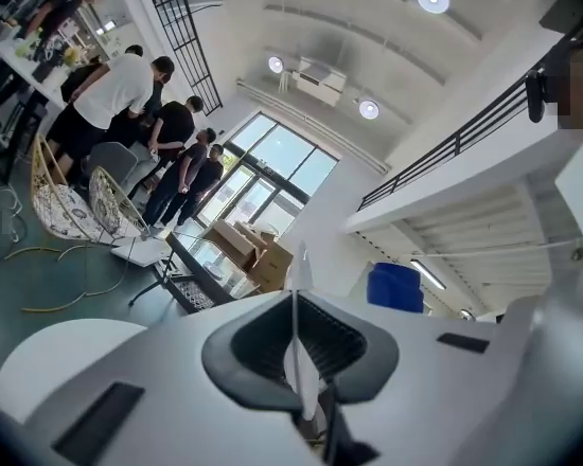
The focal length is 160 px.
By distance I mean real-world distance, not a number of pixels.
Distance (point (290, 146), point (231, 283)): 5.10 m.
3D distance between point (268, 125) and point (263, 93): 1.14 m.
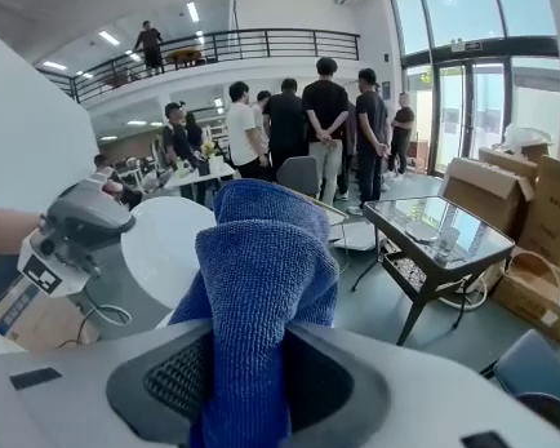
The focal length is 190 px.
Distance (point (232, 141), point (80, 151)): 2.37 m.
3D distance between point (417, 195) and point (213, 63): 4.92 m.
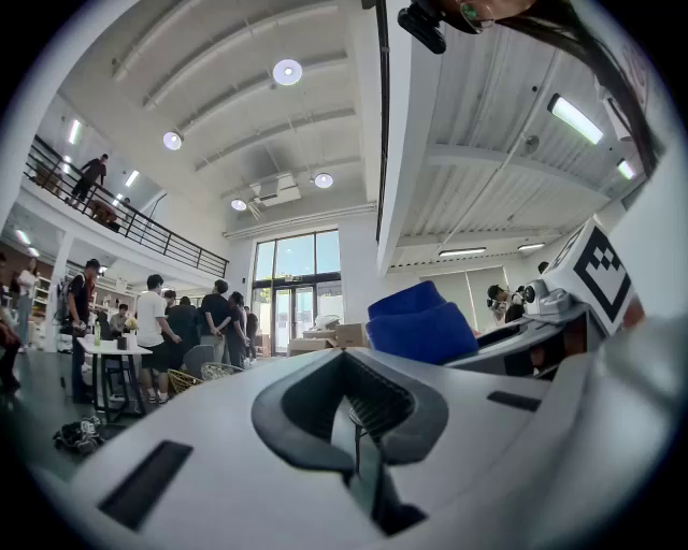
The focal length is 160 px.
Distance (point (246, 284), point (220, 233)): 2.43 m.
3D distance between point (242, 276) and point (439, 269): 6.88 m.
